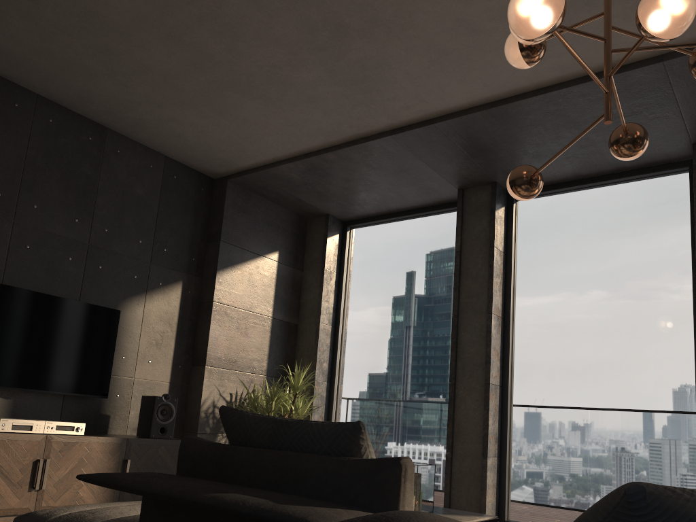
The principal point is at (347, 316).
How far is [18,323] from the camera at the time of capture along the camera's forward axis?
4.28 metres

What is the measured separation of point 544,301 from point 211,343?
300 cm

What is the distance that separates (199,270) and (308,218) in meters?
1.54

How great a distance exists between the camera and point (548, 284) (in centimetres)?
520

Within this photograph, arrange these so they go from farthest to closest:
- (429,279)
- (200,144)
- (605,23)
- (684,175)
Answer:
(429,279) → (200,144) → (684,175) → (605,23)

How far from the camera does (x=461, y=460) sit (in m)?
5.08

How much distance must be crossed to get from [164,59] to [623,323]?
12.9 feet

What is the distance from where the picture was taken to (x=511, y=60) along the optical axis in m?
2.81

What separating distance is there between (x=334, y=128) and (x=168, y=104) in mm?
1271

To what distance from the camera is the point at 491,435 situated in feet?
16.4

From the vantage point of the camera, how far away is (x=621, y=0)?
3149 mm

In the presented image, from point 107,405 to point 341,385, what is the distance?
93.6 inches

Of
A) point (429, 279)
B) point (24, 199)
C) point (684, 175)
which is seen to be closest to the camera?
point (24, 199)

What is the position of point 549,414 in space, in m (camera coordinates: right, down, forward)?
(1.67, 0.82, 4.98)

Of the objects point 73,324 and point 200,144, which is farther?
point 200,144

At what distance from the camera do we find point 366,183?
18.5 feet

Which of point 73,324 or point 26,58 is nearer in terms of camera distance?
point 26,58

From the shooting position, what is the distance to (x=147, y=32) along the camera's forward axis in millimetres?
3718

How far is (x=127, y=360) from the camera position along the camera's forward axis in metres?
5.05

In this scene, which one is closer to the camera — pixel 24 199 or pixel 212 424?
pixel 24 199

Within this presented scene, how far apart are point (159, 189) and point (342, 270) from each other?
2.12 meters

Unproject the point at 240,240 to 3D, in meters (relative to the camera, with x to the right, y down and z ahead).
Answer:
(-1.05, -0.74, 5.89)

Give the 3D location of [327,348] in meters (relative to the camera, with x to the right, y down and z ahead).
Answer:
(-0.21, 0.34, 6.37)
